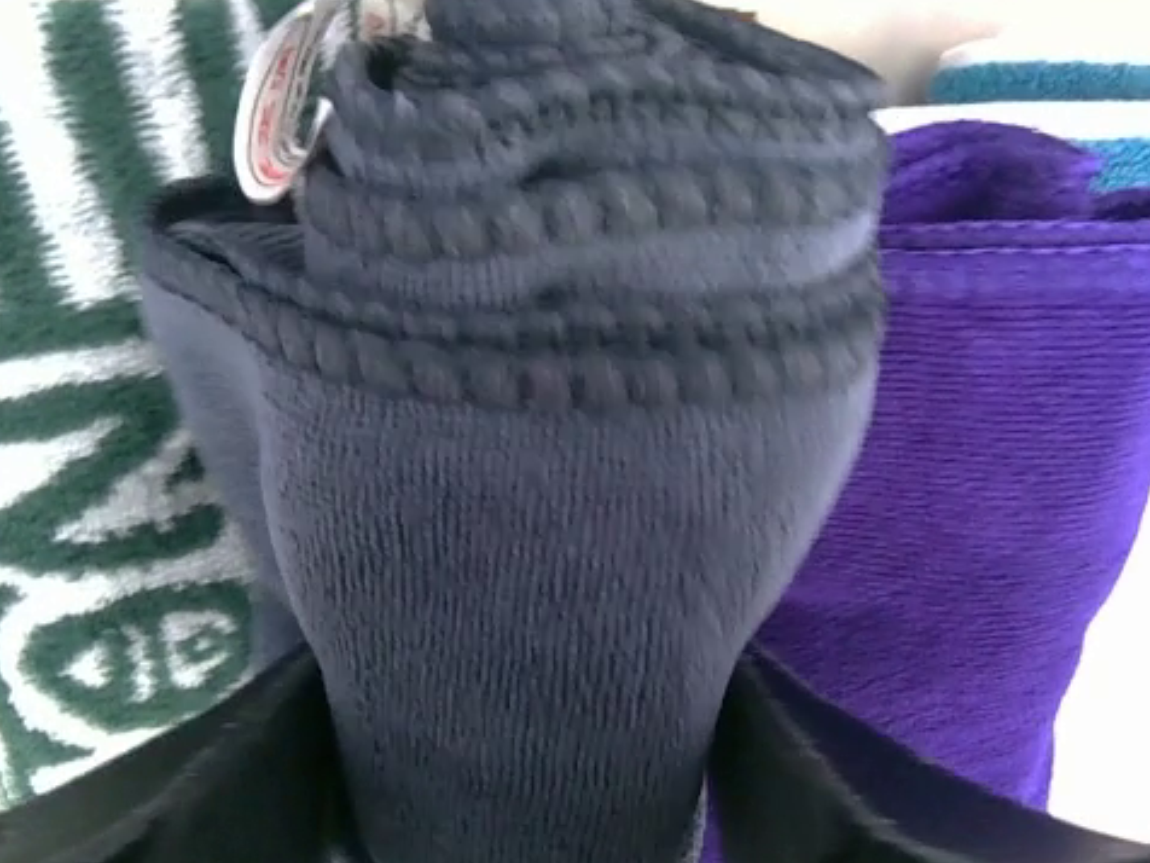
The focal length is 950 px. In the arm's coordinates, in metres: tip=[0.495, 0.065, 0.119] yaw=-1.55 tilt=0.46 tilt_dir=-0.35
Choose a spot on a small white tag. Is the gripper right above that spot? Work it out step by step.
Small white tag: at (274, 151)
Going straight down, the gripper lands at: (531, 629)
Offset right in the image ≈ -0.031 m
Offset up in the image ≈ 0.072 m
Image right, in the arm's axes = (cos(yaw), sin(yaw)) = (cos(-1.55), sin(-1.55)) = (0.021, -1.000)
Image up, in the arm's axes = (-sin(yaw), cos(yaw)) = (1.000, 0.021)
Move = offset right · image right + offset up · image up = -0.031 · (0.021, -1.000) + 0.072 · (1.000, 0.021) = (0.071, 0.033) m
Target = tip + move = (0.495, 0.065) + (0.071, 0.033) = (0.566, 0.098) m
Length of the move = √(0.071² + 0.033²) = 0.078 m
Lined up (within 0.02 m)? 0.078 ≥ 0.02, so no
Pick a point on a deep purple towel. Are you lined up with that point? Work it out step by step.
Deep purple towel: at (1054, 303)
Going straight down, the gripper lands at: (531, 629)
Offset right in the image ≈ 0.071 m
Offset up in the image ≈ 0.053 m
Image right, in the arm's axes = (cos(yaw), sin(yaw)) = (cos(-1.55), sin(-1.55)) = (0.021, -1.000)
Image up, in the arm's axes = (-sin(yaw), cos(yaw)) = (1.000, 0.021)
Move = offset right · image right + offset up · image up = 0.071 · (0.021, -1.000) + 0.053 · (1.000, 0.021) = (0.054, -0.070) m
Target = tip + move = (0.495, 0.065) + (0.054, -0.070) = (0.549, -0.005) m
Length of the move = √(0.054² + (-0.070)²) = 0.088 m
Lined up (within 0.02 m)? 0.088 ≥ 0.02, so no
